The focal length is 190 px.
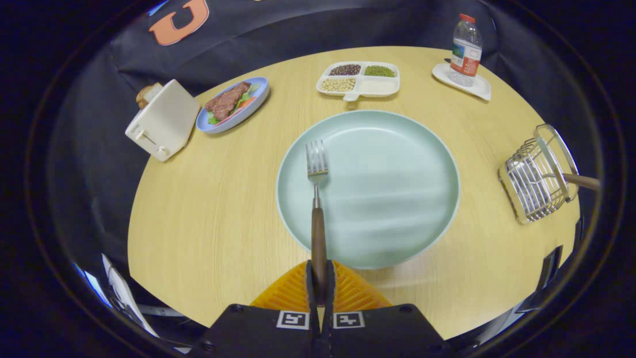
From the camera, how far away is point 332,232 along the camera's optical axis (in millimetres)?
189

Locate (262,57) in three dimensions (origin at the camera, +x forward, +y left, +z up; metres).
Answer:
(0.568, 0.235, 0.564)

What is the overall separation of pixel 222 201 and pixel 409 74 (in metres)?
0.471

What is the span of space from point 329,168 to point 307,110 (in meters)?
0.156

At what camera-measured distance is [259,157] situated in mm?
283

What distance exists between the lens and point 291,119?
31.2 centimetres

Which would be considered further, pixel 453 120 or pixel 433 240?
pixel 453 120

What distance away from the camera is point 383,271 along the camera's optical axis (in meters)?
0.158

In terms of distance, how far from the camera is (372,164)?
8.64 inches

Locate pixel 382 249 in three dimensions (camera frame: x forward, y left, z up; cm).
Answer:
(16.3, -6.3, -8.0)

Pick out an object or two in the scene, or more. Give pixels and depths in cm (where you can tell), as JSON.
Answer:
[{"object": "wooden handle", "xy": [581, 182]}, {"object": "round wooden table", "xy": [213, 213], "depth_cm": 24.6}, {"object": "water bottle", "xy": [465, 50]}, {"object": "pale green plate", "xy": [402, 201], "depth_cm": 18.7}, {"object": "wire cutlery holder", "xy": [535, 178]}, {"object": "white toaster", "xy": [162, 120]}]

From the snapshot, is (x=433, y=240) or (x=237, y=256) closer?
(x=433, y=240)

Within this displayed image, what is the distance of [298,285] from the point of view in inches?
3.87

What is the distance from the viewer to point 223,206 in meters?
0.248

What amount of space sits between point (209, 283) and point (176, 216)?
160 millimetres

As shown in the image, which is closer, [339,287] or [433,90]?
[339,287]

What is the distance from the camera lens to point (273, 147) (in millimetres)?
287

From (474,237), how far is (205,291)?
35.9 cm
